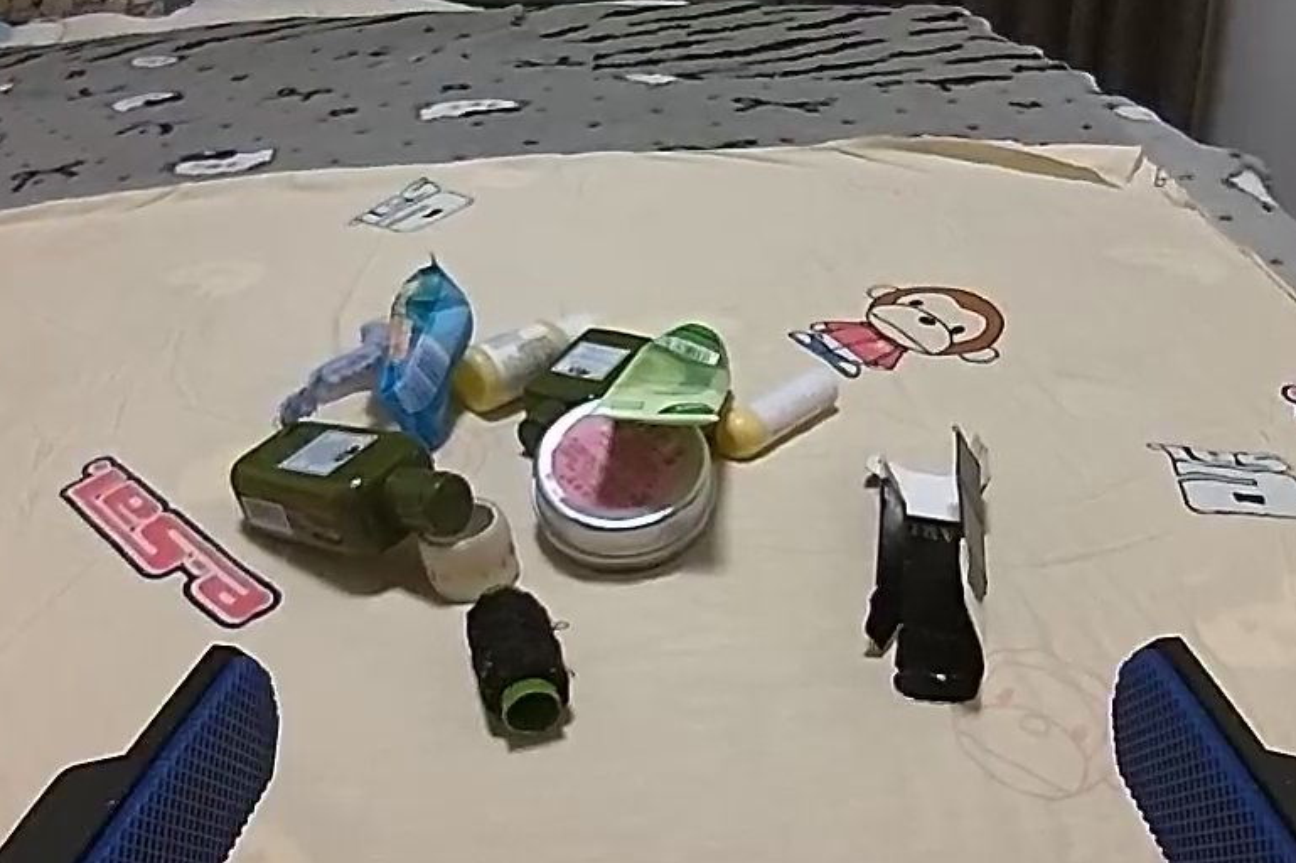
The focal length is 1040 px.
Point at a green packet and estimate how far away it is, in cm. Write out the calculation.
Location: (673, 383)
Endpoints: (622, 369), (729, 377)
Span in pixels = √((729 - 622)² + (377 - 369)²) = 107 px
Physical span ≈ 4.3 cm
Distance = focal length · physical span / span in pixels = 1040 · 4.3 / 107 = 41.8 cm
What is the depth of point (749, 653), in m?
0.337
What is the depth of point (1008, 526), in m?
0.393
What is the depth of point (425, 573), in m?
0.374
